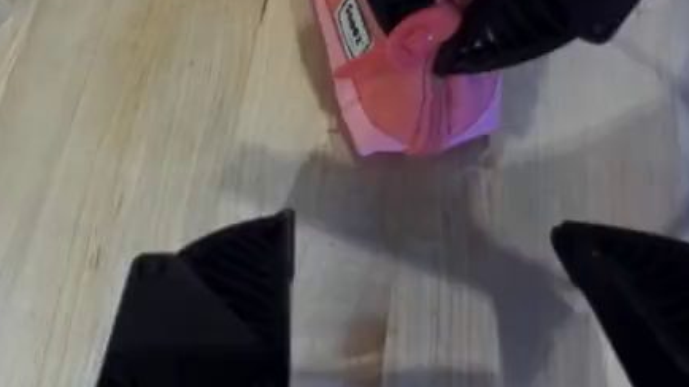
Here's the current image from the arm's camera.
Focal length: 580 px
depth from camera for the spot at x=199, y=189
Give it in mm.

Looks like 295 millimeters.

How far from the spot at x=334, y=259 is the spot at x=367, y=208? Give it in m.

They're about 0.032 meters apart.

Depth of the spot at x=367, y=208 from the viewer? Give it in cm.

It's roughly 29.3 centimeters from the lens.

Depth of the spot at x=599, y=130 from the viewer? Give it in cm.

The spot at x=599, y=130 sits about 31.4 centimeters away.

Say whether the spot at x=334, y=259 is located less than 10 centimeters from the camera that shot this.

Nope.

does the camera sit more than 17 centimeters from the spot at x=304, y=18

Yep.

